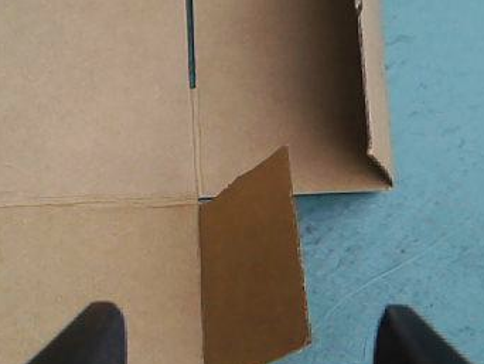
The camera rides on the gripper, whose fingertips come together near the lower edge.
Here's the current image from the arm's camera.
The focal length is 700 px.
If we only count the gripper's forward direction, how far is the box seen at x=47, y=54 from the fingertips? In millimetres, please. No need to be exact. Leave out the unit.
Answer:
271
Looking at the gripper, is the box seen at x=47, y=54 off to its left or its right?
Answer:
left
